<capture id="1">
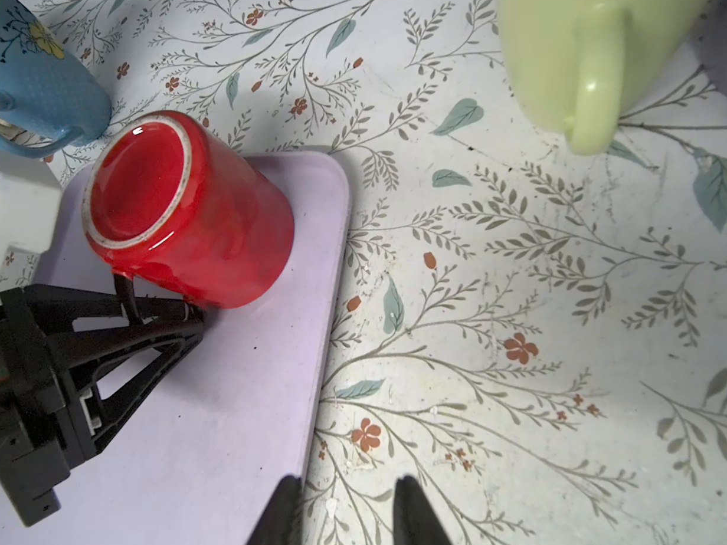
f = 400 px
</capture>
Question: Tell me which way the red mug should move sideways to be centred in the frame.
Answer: right

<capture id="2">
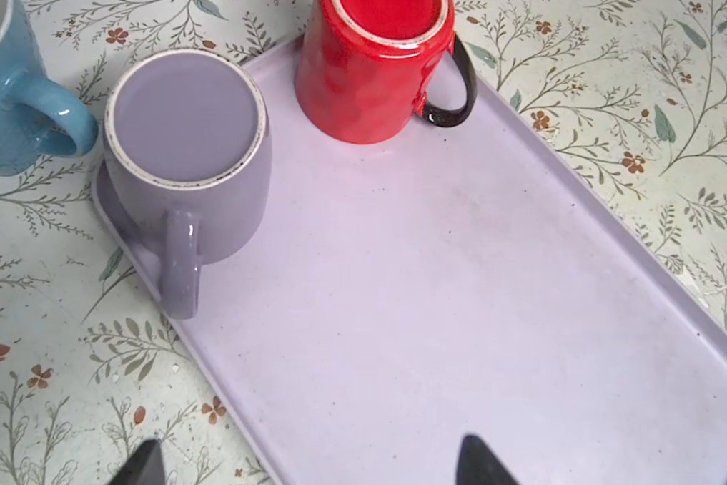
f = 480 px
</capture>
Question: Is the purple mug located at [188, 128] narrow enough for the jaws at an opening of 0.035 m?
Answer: no

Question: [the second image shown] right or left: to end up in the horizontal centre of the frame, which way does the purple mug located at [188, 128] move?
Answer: right

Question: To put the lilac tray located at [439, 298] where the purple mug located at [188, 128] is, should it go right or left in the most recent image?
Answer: left

